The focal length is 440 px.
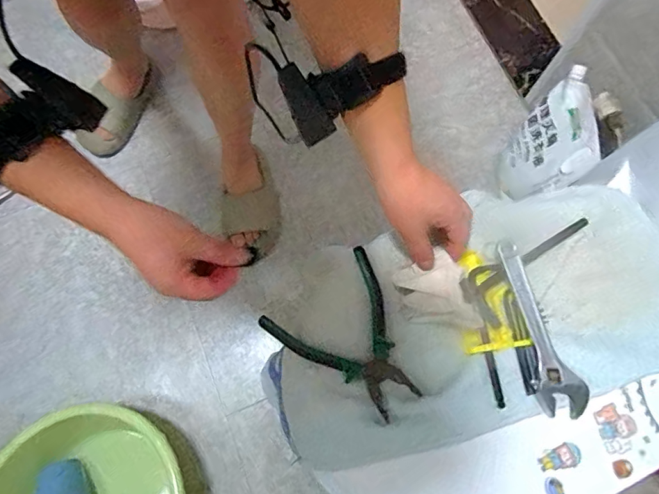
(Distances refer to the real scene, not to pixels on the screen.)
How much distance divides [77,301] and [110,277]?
78 mm

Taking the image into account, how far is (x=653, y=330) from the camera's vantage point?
48.4 centimetres

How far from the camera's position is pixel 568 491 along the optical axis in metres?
0.446

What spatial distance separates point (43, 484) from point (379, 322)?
0.633 meters

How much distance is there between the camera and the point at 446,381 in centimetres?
47.6

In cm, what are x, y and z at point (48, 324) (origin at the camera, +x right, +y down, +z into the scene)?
(-56.2, 15.4, 87.6)

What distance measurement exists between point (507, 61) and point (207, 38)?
76.9cm

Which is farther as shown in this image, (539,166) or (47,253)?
(47,253)

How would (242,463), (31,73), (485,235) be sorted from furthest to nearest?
(242,463) > (485,235) > (31,73)

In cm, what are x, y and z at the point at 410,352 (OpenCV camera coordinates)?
(9.0, 11.7, 48.6)

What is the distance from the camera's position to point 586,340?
48.1cm

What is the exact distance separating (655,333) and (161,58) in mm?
1086

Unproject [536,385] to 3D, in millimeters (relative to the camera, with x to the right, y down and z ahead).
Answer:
(219, 146, 462)

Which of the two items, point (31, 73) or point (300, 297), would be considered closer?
point (31, 73)

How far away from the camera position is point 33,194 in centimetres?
35.6

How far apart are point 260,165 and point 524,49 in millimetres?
700

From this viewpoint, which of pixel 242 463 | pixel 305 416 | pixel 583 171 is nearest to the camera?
pixel 305 416

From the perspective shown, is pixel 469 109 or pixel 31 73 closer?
pixel 31 73

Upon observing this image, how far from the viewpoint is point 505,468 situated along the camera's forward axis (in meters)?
0.454

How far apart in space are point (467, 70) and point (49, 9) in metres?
0.848

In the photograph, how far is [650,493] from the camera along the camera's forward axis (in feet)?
2.686

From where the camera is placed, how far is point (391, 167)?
40.1 centimetres

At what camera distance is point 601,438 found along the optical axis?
1.507ft
